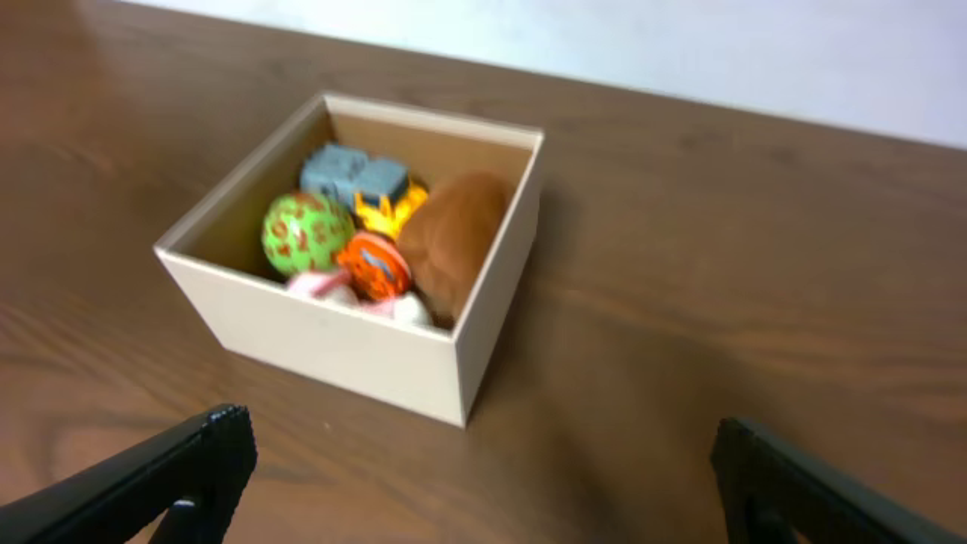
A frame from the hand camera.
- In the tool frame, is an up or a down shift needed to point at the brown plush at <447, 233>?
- To aim directly at the brown plush at <447, 233>, the end effector must shift, in its own frame, down.
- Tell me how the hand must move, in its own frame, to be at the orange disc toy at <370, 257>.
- The hand-frame displacement from the fingertips to the orange disc toy at <370, 257> is 74 mm to the left, 58 mm down and 232 mm forward.
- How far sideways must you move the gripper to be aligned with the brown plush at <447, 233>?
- For the brown plush at <447, 233>: 22 mm to the left.
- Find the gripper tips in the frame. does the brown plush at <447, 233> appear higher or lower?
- In the frame, the brown plush at <447, 233> appears higher than the gripper tips.
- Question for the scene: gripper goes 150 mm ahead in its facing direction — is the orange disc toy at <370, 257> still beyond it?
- yes
